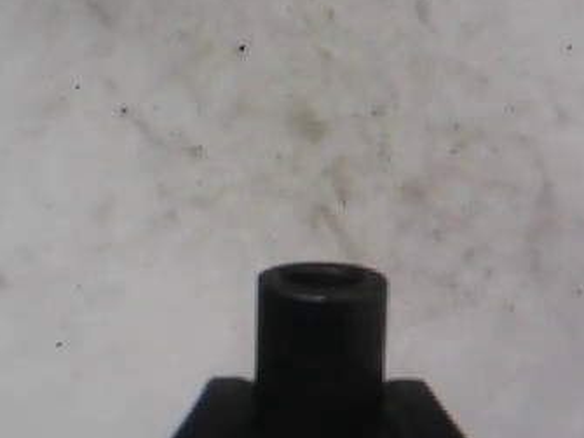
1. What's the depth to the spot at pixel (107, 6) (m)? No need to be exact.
0.35 m
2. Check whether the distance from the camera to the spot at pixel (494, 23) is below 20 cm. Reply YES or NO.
NO
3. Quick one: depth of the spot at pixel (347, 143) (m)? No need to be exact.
0.35 m
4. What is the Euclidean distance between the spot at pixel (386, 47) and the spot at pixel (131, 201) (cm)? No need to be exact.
12 cm
